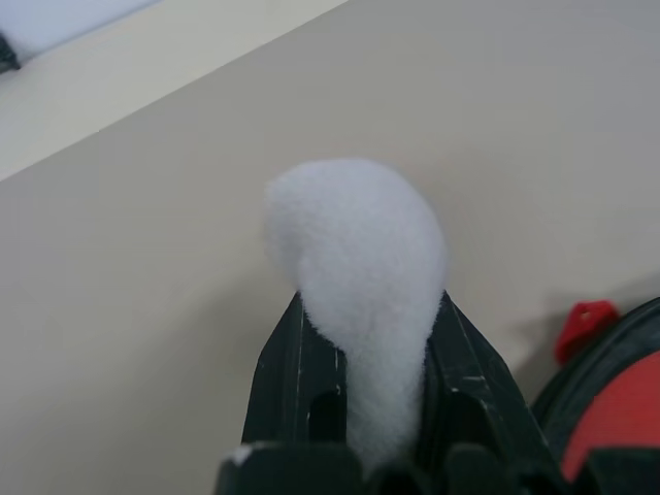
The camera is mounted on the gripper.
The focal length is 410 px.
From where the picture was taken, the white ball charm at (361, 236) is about 6 cm away.
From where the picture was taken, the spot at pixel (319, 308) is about 7 cm away.
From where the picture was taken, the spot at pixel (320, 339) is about 6 cm away.
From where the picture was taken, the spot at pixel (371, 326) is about 6 cm away.
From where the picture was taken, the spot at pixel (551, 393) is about 12 cm away.
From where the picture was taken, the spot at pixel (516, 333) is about 14 cm away.
